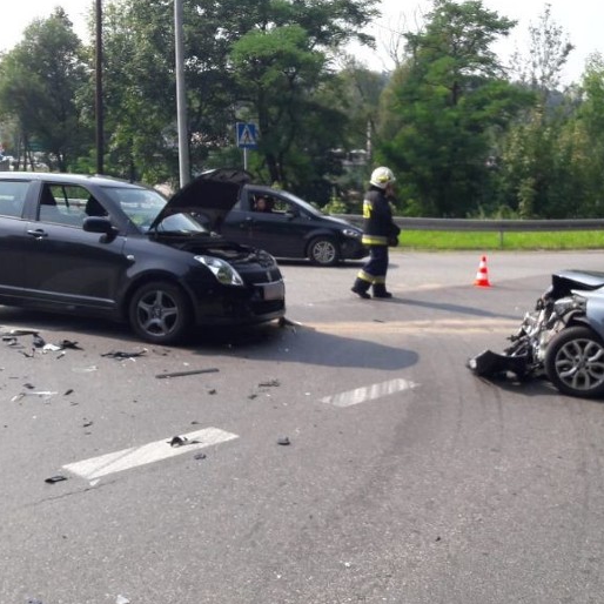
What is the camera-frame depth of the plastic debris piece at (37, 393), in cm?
721.9
